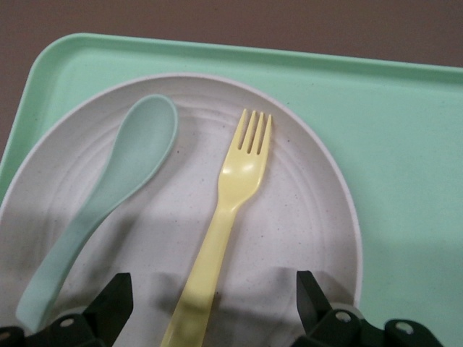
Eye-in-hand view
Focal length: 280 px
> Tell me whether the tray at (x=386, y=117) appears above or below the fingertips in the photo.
above
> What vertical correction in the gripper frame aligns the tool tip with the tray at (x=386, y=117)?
0.094 m up
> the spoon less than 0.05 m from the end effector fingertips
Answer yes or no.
no
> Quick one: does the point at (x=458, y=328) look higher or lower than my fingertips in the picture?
lower
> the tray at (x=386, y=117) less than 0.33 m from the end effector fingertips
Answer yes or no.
yes
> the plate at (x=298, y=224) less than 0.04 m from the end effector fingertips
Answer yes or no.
no
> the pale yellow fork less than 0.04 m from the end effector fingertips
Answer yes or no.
no
